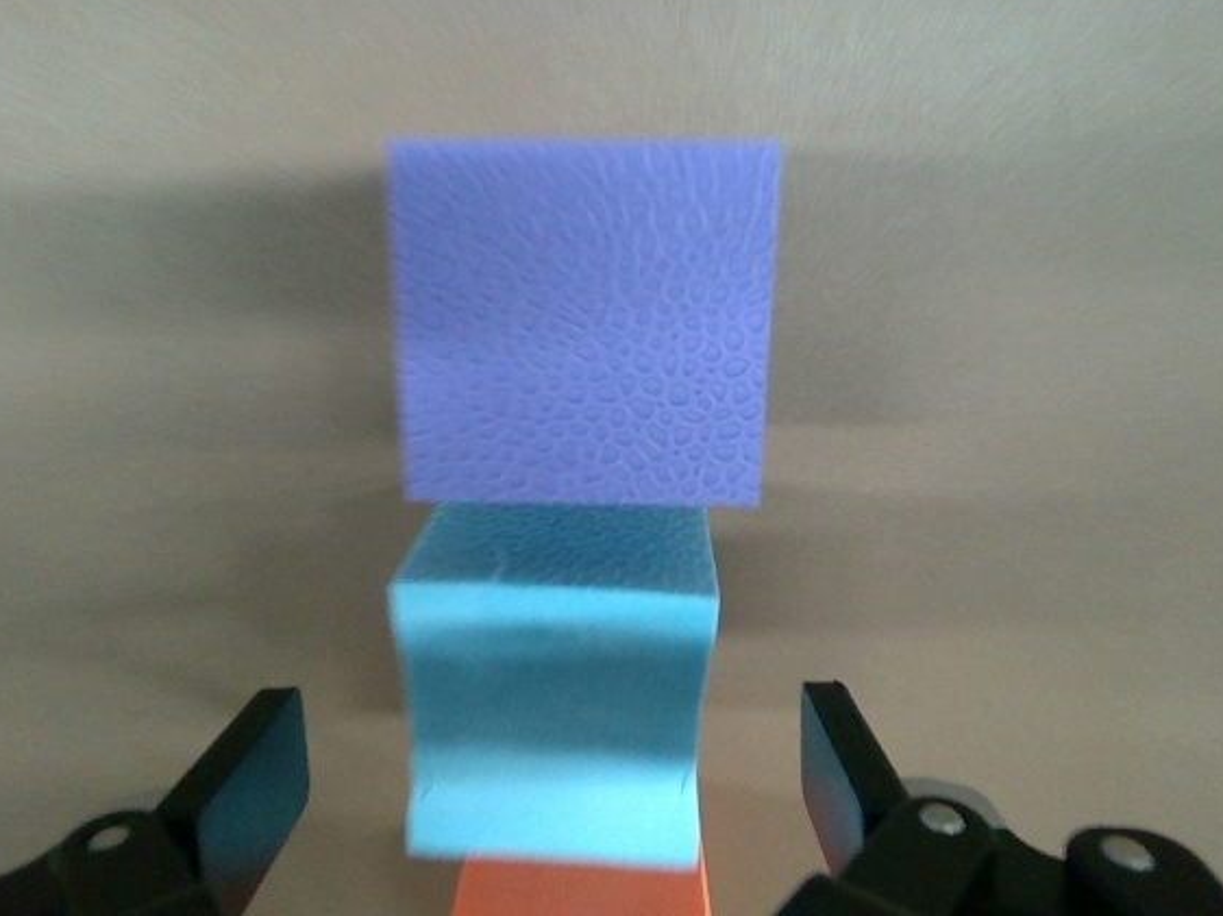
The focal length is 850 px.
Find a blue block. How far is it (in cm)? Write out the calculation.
Location: (553, 627)
Endpoints: (408, 684), (704, 688)
Apparent size = √((704 − 408)² + (688 − 684)²) = 296 px
Physical size ≈ 5.1 cm
Distance = focal length × physical size ÷ apparent size = 850 × 5.1 ÷ 296 = 14.6 cm
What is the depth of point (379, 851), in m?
0.245
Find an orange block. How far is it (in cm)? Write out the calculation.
Location: (540, 882)
Endpoints: (460, 886), (706, 886)
Apparent size = 706 − 460 = 246 px
Physical size ≈ 6.3 cm
Distance = focal length × physical size ÷ apparent size = 850 × 6.3 ÷ 246 = 21.8 cm
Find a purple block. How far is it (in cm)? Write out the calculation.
Location: (584, 283)
Endpoints: (400, 320), (769, 323)
Apparent size = √((769 − 400)² + (323 − 320)²) = 369 px
Physical size ≈ 6.0 cm
Distance = focal length × physical size ÷ apparent size = 850 × 6.0 ÷ 369 = 13.8 cm
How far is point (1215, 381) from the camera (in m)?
0.196
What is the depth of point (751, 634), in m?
0.220
